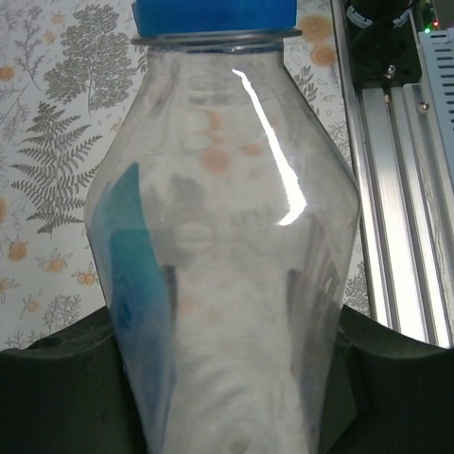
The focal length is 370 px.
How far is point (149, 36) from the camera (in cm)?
6.3
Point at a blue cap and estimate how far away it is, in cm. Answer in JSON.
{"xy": [157, 16], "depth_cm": 6.0}
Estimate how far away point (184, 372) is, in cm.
7.2
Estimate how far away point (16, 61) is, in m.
0.433
